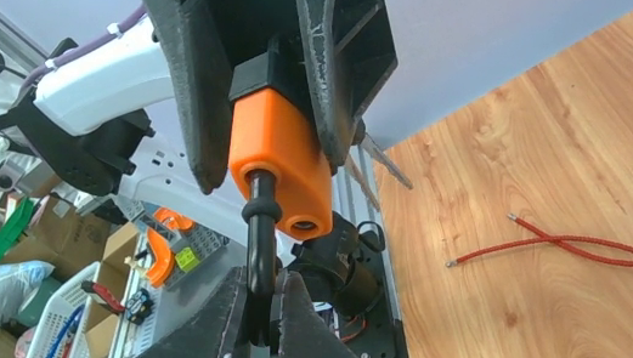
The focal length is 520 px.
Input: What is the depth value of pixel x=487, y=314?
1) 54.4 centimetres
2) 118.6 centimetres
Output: 1
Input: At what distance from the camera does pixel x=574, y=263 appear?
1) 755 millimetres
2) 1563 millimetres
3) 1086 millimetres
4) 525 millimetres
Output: 4
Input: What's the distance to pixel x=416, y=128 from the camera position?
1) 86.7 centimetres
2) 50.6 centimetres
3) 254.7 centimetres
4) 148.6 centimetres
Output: 1
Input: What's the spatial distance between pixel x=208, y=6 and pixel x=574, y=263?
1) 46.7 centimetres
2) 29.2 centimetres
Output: 1
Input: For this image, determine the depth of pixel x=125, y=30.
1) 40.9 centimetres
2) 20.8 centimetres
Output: 1
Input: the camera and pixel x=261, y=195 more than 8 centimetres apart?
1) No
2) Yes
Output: 2
